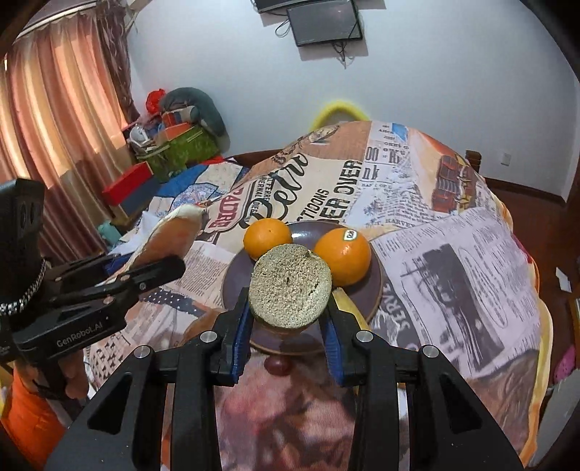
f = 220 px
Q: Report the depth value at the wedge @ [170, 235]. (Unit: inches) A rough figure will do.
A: 5 in
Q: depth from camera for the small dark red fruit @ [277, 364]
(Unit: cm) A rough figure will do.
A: 19 cm
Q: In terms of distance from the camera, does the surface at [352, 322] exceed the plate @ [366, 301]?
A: no
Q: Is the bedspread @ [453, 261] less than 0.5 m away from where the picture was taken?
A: yes
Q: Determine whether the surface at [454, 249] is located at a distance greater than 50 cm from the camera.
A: no
